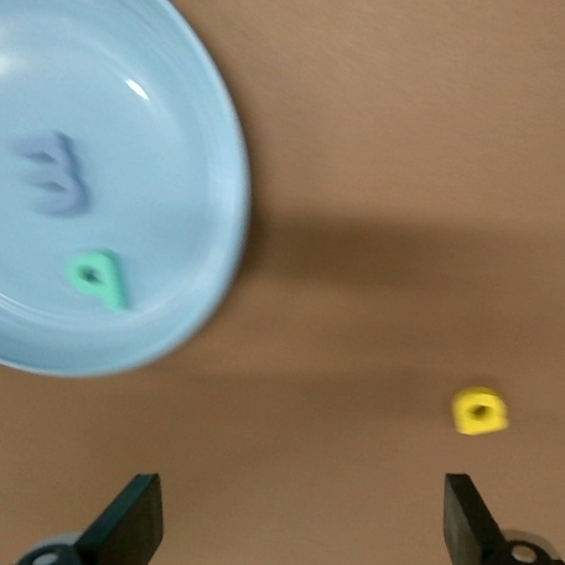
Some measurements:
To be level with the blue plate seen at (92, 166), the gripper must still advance 2.9 in.
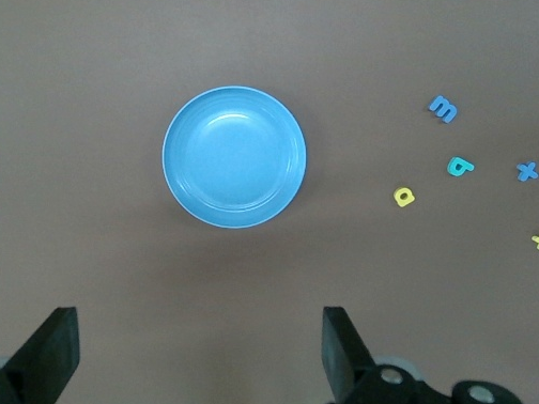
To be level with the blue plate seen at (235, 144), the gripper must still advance 16.8 in.
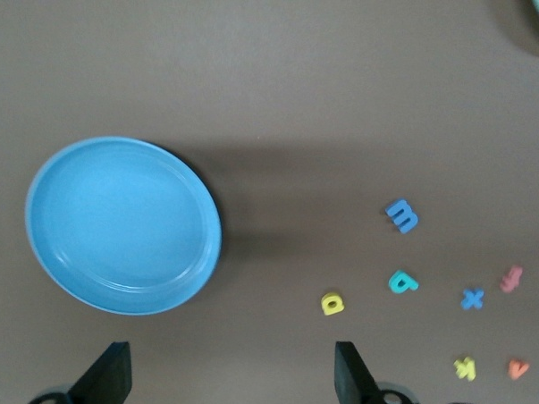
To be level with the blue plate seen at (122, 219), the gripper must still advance 8.4 in.
